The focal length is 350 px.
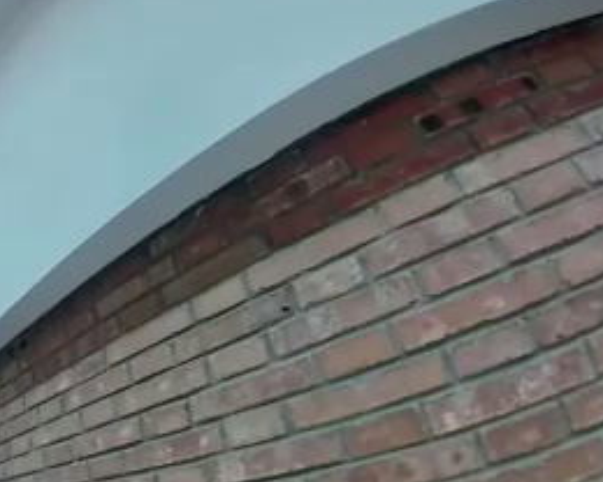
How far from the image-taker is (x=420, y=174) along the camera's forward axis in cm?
58.4

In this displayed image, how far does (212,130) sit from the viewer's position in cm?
56.0

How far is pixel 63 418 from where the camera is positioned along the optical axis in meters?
0.607

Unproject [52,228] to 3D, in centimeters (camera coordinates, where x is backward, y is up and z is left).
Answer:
(-63.1, 5.9, 50.6)

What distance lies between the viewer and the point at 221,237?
651 millimetres

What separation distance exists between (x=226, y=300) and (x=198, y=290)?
64 millimetres

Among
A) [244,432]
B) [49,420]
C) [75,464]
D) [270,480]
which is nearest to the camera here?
[270,480]

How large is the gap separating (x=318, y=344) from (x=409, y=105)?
16.84 inches

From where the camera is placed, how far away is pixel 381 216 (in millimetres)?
577

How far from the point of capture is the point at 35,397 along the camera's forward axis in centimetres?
65.8

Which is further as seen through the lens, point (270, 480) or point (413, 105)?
point (413, 105)

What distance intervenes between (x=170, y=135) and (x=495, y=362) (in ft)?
1.944

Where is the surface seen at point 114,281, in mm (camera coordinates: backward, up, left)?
(-701, -71, 404)

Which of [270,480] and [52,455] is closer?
[270,480]

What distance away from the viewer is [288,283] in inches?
22.71

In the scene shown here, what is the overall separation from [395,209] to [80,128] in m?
0.670

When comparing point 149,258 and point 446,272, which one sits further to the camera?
point 149,258

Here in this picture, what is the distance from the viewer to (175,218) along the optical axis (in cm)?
70.3

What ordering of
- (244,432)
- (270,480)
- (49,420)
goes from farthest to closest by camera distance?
(49,420) → (244,432) → (270,480)

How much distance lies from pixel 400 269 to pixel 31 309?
2.556 ft

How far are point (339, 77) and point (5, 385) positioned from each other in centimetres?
111.4

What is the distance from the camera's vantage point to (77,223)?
60.2 cm

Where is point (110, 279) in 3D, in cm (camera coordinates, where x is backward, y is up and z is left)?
(-70.7, -6.6, 41.9)
